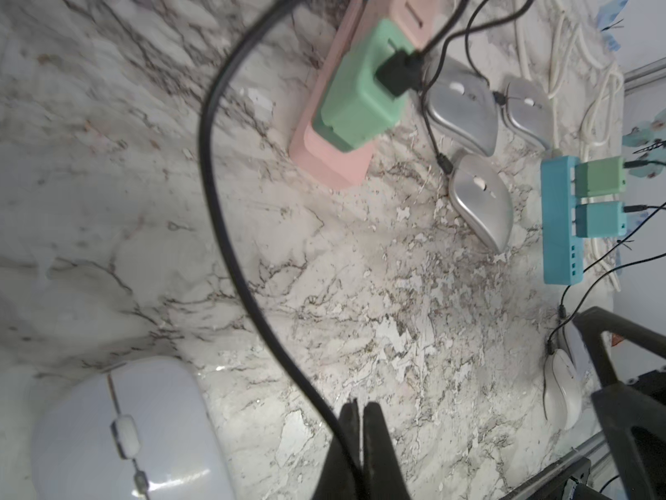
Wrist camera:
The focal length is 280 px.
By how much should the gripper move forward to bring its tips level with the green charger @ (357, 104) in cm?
About 7.7cm

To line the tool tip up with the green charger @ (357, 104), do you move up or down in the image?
Up

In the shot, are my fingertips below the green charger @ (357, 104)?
Yes

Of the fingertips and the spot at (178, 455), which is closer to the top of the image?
The fingertips

